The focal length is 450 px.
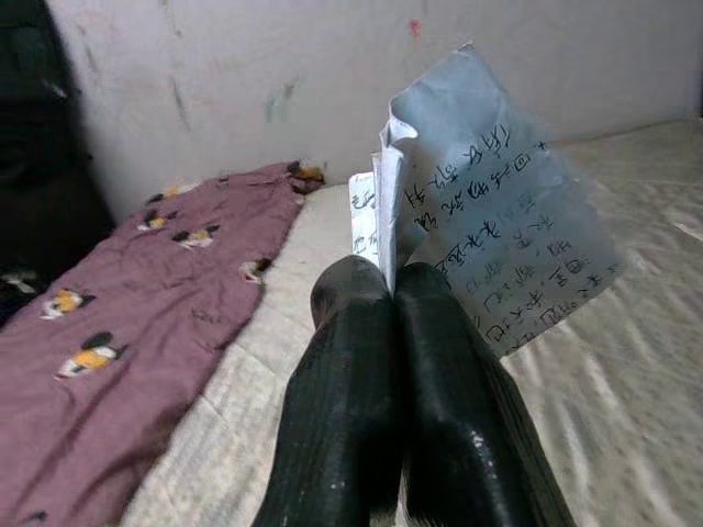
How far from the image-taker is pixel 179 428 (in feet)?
1.969

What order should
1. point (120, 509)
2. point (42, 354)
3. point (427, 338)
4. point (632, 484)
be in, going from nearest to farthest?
point (427, 338), point (632, 484), point (120, 509), point (42, 354)

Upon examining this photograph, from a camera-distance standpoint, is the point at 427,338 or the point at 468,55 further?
the point at 468,55

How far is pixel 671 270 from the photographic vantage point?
65.9 cm

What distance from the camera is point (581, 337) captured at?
1.897ft

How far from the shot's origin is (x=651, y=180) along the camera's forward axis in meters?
0.921

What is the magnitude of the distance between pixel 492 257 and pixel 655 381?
1.625 feet

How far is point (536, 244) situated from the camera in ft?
0.390

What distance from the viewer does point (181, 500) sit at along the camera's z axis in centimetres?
49.9

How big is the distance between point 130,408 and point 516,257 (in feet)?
2.118

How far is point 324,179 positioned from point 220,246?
450mm

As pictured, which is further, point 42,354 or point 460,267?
point 42,354

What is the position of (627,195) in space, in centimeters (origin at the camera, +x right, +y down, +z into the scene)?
(55.5, -13.2, 89.3)

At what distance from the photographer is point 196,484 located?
0.513 m

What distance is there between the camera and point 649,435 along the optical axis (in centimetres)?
43.8

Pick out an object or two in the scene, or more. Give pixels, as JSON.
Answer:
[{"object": "white wall", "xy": [276, 66]}]

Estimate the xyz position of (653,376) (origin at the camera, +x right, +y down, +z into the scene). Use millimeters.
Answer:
(339, 127, 500)

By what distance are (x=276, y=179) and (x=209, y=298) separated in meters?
0.583
